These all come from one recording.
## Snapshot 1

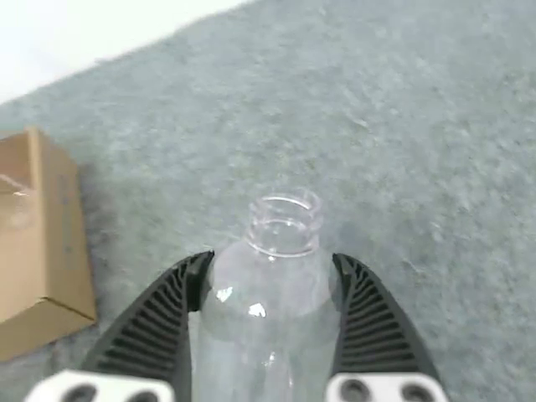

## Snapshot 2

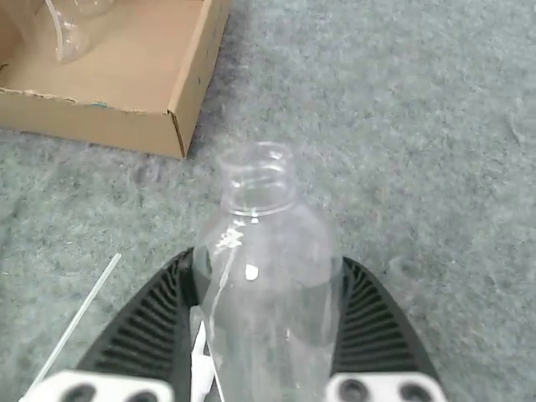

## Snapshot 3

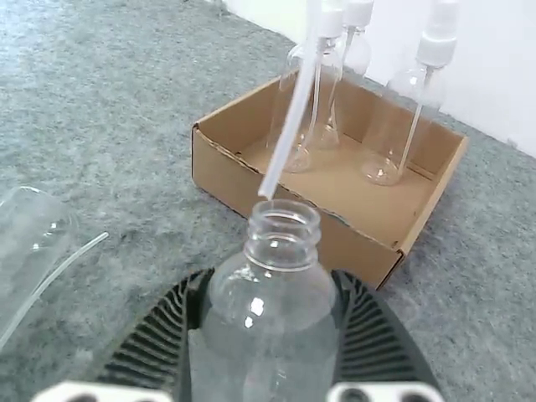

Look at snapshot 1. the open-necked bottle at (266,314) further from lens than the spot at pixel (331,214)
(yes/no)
No
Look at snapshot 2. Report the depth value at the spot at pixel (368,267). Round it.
~25 centimetres
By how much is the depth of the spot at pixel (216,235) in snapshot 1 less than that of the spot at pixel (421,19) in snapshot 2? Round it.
11 centimetres
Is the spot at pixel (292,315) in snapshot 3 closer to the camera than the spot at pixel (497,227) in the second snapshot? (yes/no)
Yes
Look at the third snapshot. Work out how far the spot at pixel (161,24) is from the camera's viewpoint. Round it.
~50 centimetres
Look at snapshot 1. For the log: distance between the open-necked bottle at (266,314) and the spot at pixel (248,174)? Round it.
~19 centimetres
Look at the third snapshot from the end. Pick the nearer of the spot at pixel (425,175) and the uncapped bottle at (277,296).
The uncapped bottle at (277,296)
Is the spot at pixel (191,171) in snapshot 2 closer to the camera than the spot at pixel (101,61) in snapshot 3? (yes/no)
Yes
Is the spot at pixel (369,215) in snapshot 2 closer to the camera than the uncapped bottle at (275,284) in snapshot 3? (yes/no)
No
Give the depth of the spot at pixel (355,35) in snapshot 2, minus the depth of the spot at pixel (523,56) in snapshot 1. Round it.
6 centimetres
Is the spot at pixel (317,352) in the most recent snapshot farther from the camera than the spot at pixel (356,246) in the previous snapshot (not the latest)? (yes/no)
No
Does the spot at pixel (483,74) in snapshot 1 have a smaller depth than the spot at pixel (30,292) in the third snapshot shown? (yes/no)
No
